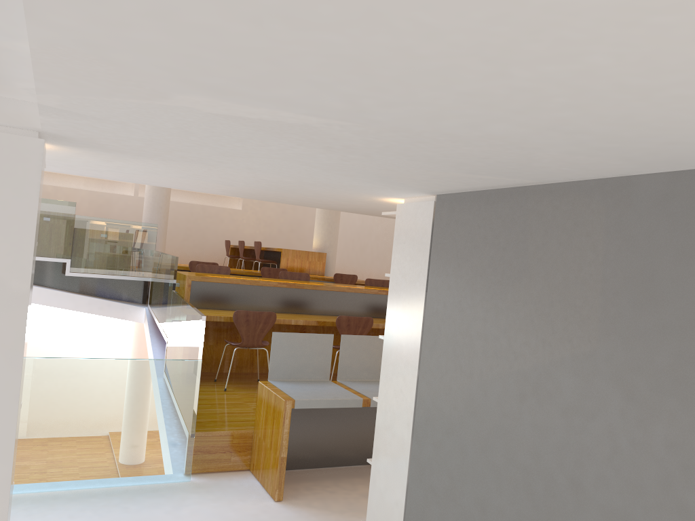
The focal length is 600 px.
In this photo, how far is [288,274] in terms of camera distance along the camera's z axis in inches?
280

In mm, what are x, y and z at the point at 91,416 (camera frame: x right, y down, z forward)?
(-1494, 908, 3509)

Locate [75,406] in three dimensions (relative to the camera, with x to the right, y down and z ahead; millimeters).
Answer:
(-1567, 839, 3469)

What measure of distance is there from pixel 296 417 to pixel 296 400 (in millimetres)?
590

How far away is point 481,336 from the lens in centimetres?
243

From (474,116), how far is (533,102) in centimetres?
17

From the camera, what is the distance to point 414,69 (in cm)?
107

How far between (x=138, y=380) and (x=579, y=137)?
3007 millimetres

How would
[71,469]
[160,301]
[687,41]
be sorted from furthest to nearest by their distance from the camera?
[160,301] > [71,469] > [687,41]

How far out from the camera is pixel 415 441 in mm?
2795

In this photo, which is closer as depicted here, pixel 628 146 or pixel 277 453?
pixel 628 146

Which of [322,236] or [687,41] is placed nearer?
[687,41]

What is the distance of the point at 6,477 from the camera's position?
2.10 meters

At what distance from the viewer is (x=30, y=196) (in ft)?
6.88

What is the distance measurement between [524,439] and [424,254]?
101 cm

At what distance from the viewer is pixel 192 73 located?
4.02ft

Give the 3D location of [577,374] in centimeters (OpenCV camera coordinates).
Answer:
(76, 37, 198)

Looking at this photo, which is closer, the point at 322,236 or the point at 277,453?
the point at 277,453

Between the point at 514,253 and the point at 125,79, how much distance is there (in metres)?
1.54

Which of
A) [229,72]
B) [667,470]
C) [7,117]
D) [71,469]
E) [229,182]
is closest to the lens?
[229,72]

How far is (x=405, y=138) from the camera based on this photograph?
5.39ft

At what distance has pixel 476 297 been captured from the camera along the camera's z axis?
2486mm

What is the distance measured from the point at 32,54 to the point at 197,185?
228cm
